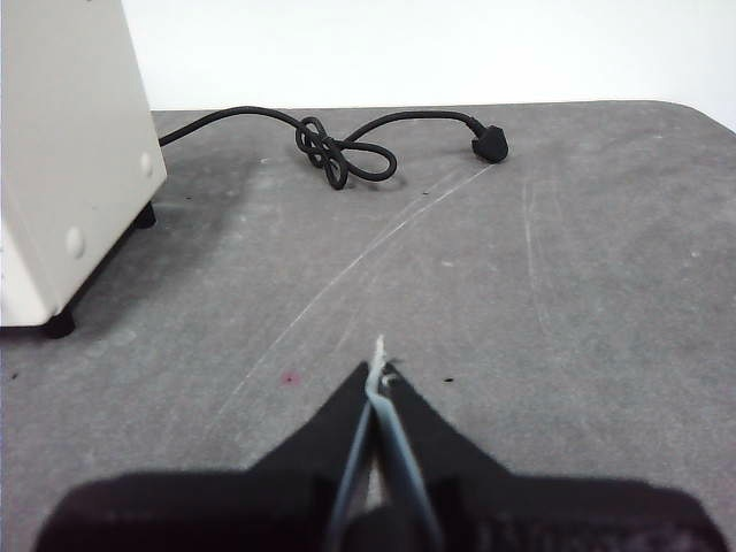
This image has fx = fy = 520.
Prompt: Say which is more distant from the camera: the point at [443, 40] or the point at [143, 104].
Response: The point at [443, 40].

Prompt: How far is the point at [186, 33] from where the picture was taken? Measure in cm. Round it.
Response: ~67 centimetres.

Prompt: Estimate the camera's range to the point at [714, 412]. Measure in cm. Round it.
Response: ~26 centimetres.

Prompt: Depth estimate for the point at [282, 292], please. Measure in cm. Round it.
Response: ~36 centimetres.

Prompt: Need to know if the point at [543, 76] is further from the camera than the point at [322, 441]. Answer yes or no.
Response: Yes.

